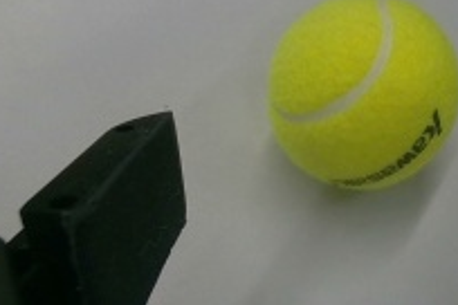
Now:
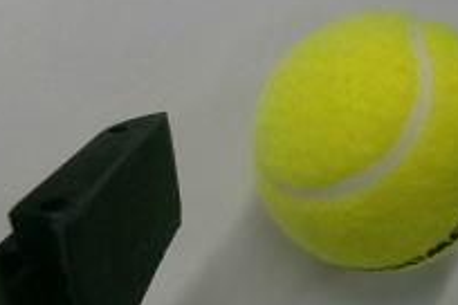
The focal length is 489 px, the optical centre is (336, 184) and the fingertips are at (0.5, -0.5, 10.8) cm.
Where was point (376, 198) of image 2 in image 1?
[355, 114]
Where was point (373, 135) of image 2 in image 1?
[352, 69]
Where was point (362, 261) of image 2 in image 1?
[349, 169]
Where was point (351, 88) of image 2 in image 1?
[336, 39]
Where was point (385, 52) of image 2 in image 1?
[360, 14]
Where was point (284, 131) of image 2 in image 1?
[289, 73]
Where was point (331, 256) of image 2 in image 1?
[326, 169]
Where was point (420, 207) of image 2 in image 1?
[387, 120]
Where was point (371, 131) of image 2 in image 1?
[350, 66]
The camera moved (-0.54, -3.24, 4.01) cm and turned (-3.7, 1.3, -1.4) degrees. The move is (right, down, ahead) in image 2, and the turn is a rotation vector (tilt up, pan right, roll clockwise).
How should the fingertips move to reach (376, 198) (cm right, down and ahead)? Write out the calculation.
Match in image 1: (355, 114)
Lens distortion: small
With the camera's turn undone = (355, 114) rotated by (3.7, -1.3, 1.4) degrees = (346, 82)
Shift in y = 82 − 198 = -116 px
Pixels from centre = 82 − 184 = -102 px
Depth = (focal length × move down − pixels from centre × move ahead) / shift = (489 × (-3.24) − (-102) × 4.01) / (-116) = (-1584.36 − (-409.02)) / (-116) = -1175.34 / (-116) = 10.1 cm
Right of the camera = (x − centre x) × depth / focal length = (376 − 336) × 10.1 / 489 = 0.8 cm
Down from the camera = (y − centre y) × depth / focal length = (198 − 184) × 10.1 / 489 = 0.3 cm
From the fingertips = (right, down, depth) − fingertips = (0.8, 0.3, 10.1) − (0.5, -0.5, 10.8) = (0.3, 0.8, -0.7) cm
Would closing now pinch that exact spot? yes
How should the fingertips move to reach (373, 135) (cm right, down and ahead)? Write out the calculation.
Match in image 1: (352, 69)
Lens distortion: small
With the camera's turn undone = (352, 69) rotated by (3.7, -1.3, 1.4) degrees = (344, 35)
Shift in y = 35 − 135 = -100 px
Pixels from centre = 35 − 184 = -149 px
Depth = (focal length × move down − pixels from centre × move ahead) / shift = (489 × (-3.24) − (-149) × 4.01) / (-100) = (-1584.36 − (-597.49)) / (-100) = -986.87 / (-100) = 9.9 cm
Right of the camera = (x − centre x) × depth / focal length = (373 − 336) × 9.9 / 489 = 0.7 cm
Down from the camera = (y − centre y) × depth / focal length = (135 − 184) × 9.9 / 489 = -1.0 cm
From the fingertips = (right, down, depth) − fingertips = (0.7, -1.0, 9.9) − (0.5, -0.5, 10.8) = (0.2, -0.5, -0.9) cm
Would closing now pinch that exact spot? yes
